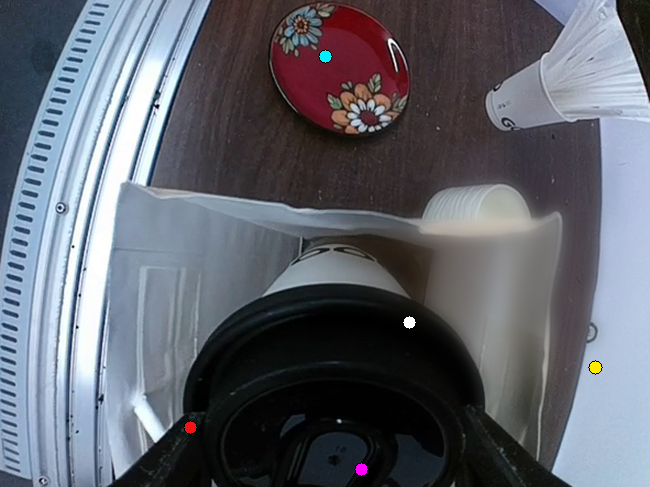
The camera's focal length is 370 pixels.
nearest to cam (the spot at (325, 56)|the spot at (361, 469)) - The spot at (361, 469).
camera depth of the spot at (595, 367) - 54 centimeters.
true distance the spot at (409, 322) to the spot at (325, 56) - 35 centimeters.
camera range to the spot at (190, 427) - 8 centimeters.
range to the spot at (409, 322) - 9 centimeters.
